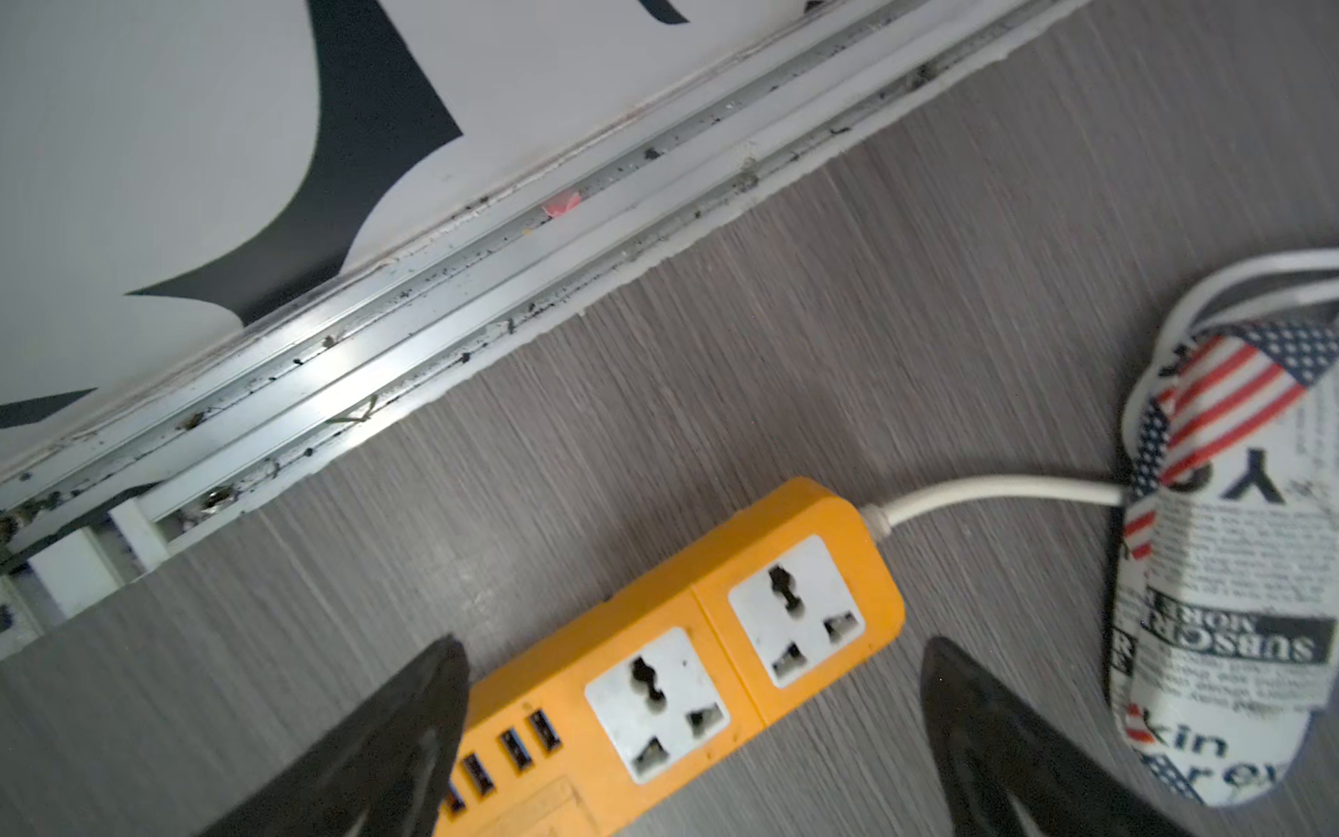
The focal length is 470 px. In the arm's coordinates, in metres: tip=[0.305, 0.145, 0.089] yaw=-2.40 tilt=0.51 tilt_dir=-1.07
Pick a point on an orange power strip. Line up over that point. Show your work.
Orange power strip: at (653, 601)
Where the gripper would land: (664, 598)
Error right in the image ~ -0.004 m
Error up in the image ~ -0.001 m
Image right, in the arm's axes = (cos(yaw), sin(yaw)) = (cos(-2.40), sin(-2.40)) = (-0.737, -0.675)
Image up, in the arm's axes = (-sin(yaw), cos(yaw)) = (0.675, -0.737)
Move = error right * image right + error up * image up = -0.004 * (-0.737, -0.675) + (-0.001) * (0.675, -0.737) = (0.002, 0.003) m
New position = tip + move = (0.305, 0.145) + (0.002, 0.003) = (0.307, 0.148) m
Length of the move = sqrt(0.002**2 + 0.003**2) = 0.004 m
Already lined up (within 0.02 m)? 0.004 < 0.02, so yes
